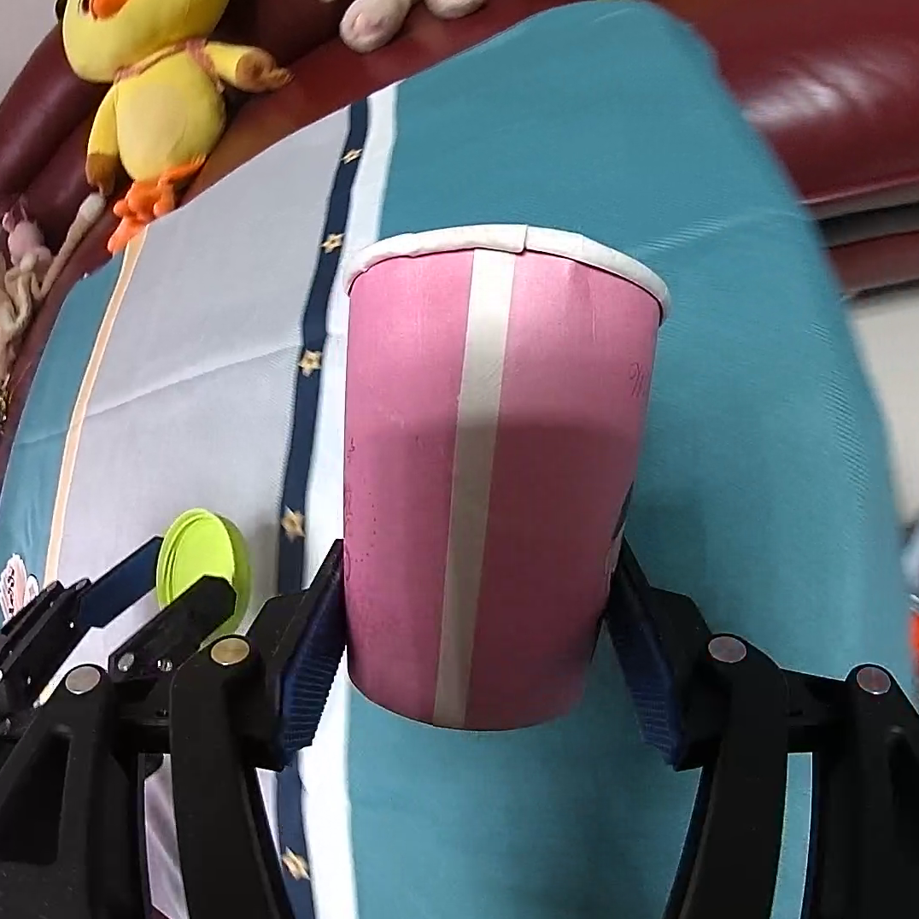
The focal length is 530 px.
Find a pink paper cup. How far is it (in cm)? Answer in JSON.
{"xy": [497, 467], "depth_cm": 8.1}
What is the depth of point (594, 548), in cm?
8.9
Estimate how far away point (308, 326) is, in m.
0.29
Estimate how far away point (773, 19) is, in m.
0.32
